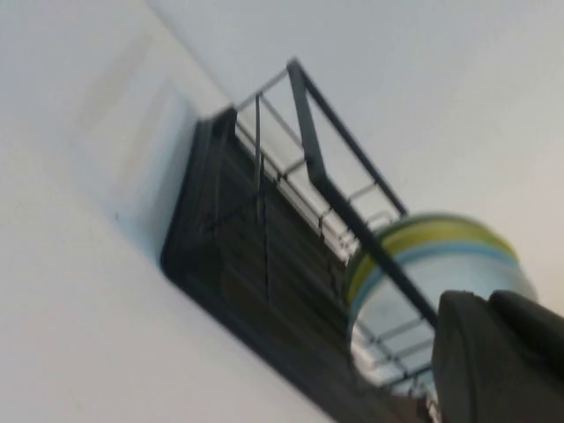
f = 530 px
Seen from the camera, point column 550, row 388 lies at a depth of 78 mm.
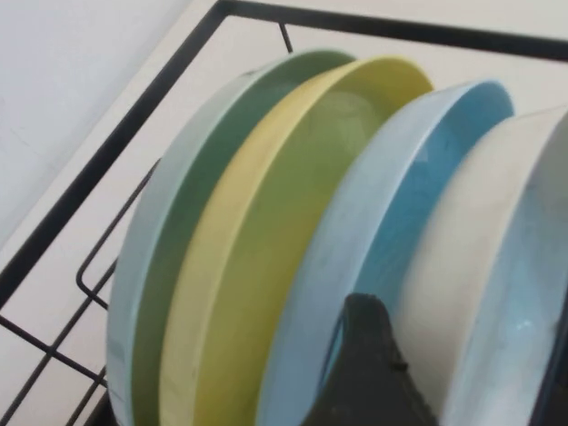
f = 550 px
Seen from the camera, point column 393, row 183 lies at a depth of 128 mm.
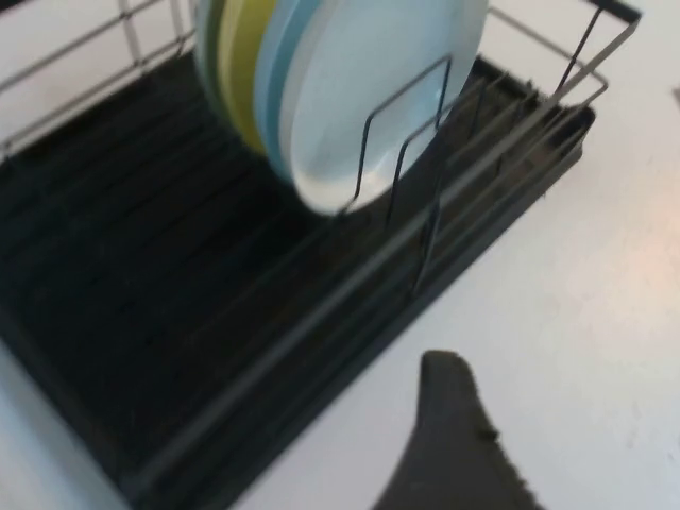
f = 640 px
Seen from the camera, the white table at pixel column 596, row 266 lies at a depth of 444 mm.
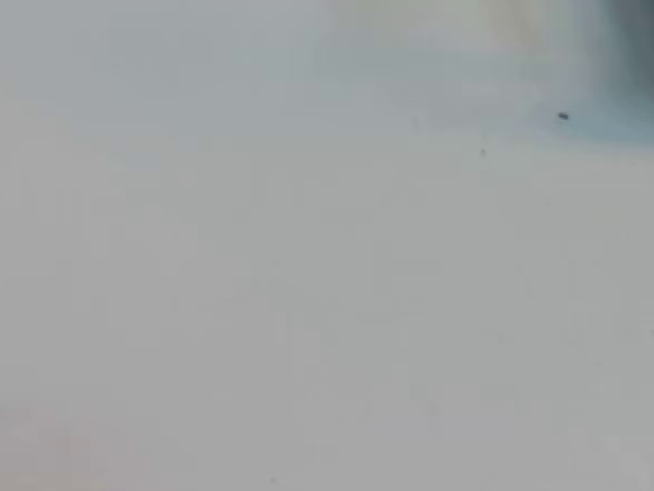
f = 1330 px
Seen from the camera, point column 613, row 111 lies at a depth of 386 mm.
